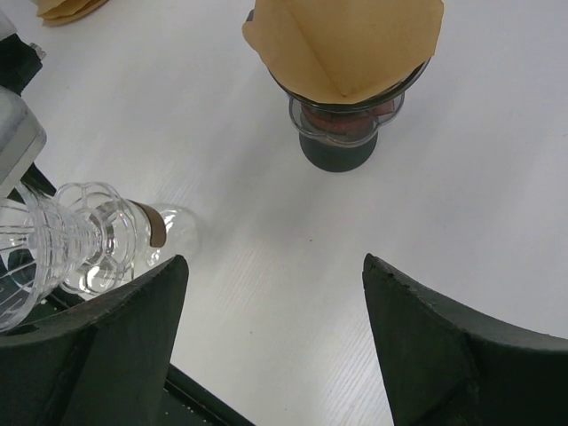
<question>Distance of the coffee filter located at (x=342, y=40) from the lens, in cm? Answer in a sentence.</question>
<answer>From the viewpoint of this photo, the coffee filter located at (x=342, y=40) is 23.9 centimeters away.</answer>
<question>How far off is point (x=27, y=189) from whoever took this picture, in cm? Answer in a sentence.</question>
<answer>The estimated depth of point (x=27, y=189) from the camera is 21.0 centimeters.</answer>
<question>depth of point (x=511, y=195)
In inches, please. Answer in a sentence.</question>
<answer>From where the picture was taken, point (x=511, y=195) is about 14.9 inches away.</answer>
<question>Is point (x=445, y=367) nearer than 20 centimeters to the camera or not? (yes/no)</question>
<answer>yes</answer>
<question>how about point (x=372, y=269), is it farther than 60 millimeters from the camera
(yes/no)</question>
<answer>yes</answer>
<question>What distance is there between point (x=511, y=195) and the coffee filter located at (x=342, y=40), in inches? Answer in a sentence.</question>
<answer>Measured in 3D, the distance from point (x=511, y=195) to the coffee filter located at (x=342, y=40) is 10.7 inches.</answer>
